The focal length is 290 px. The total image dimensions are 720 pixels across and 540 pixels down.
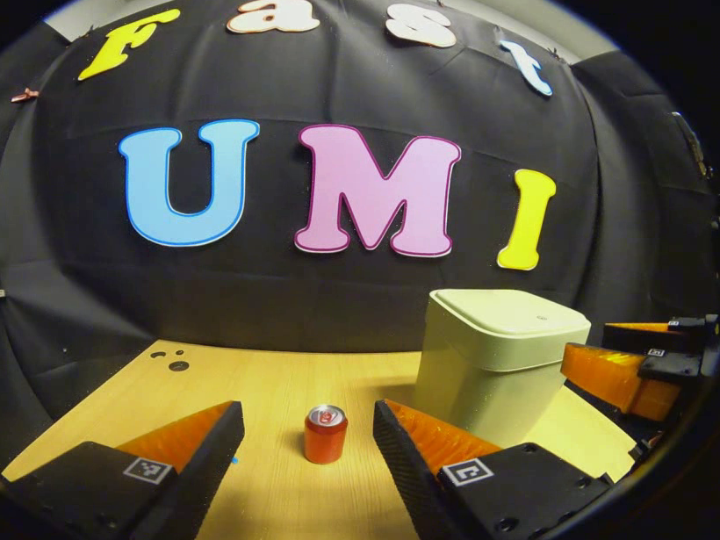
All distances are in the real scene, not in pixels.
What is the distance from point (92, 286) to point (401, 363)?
2.854 feet

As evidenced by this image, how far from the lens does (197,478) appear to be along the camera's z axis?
2.41 inches

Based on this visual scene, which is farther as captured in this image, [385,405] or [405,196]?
[405,196]

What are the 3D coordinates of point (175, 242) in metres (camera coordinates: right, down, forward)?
(-0.400, -0.073, 0.516)

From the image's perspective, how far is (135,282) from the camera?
528 millimetres

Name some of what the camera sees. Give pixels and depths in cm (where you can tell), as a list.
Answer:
- wooden table [286, 519]
- red pop can [326, 434]: 31.7 cm
- pale square garbage bin [497, 361]: 23.7 cm

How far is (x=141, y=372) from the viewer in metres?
0.476

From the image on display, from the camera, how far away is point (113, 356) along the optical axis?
1.751 feet

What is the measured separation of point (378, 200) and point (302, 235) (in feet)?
0.605

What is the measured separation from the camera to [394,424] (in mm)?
119

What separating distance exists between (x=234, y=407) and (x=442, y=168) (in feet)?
2.091

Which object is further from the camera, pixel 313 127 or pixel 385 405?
pixel 313 127

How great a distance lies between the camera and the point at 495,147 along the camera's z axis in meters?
0.583

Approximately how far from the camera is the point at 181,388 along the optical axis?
46.4 centimetres

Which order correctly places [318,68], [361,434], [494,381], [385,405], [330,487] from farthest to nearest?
[318,68]
[361,434]
[330,487]
[494,381]
[385,405]

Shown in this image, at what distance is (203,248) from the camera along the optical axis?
0.544 metres

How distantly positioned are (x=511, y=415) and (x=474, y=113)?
0.702 metres

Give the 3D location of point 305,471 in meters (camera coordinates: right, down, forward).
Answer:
(-0.064, 0.346, 0.316)
